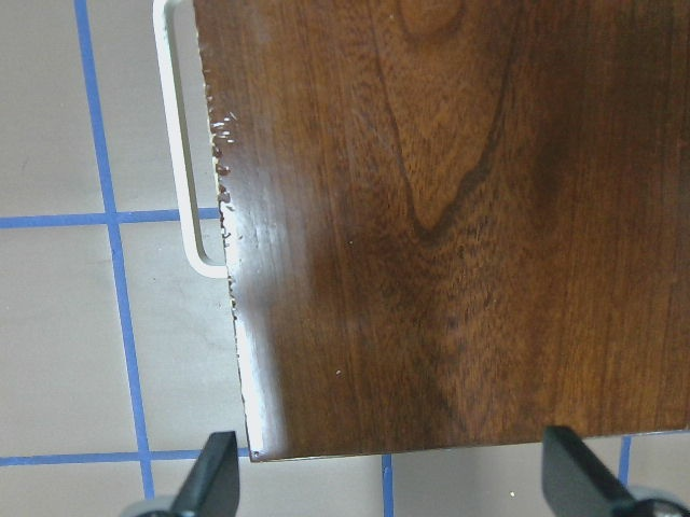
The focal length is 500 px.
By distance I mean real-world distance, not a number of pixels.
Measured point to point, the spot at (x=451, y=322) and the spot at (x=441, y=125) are 3.8 inches apart.
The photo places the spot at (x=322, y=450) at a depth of 10.3 inches.
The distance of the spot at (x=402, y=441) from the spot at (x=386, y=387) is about 1.2 inches.
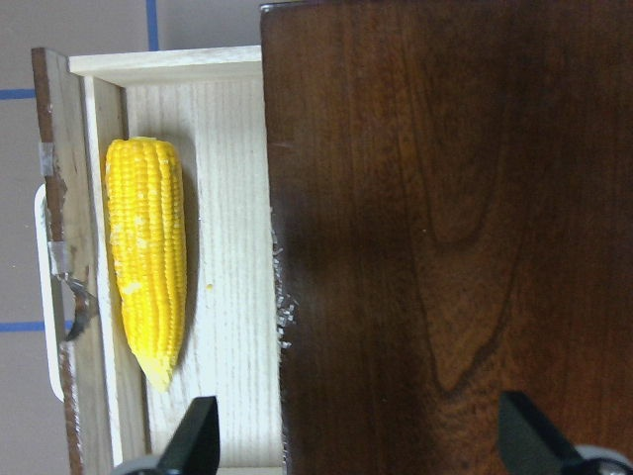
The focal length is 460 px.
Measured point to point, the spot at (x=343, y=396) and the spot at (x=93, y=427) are 7.6 inches apart.
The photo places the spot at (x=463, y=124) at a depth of 10.1 inches.
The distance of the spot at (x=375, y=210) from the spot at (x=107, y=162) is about 7.9 inches.
